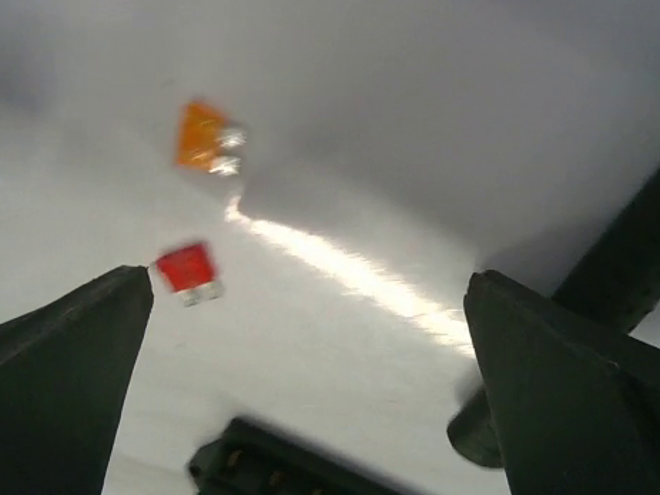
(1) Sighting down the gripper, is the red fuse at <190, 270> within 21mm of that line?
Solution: no
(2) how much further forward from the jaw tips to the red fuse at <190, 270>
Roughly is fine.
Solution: 0.02m
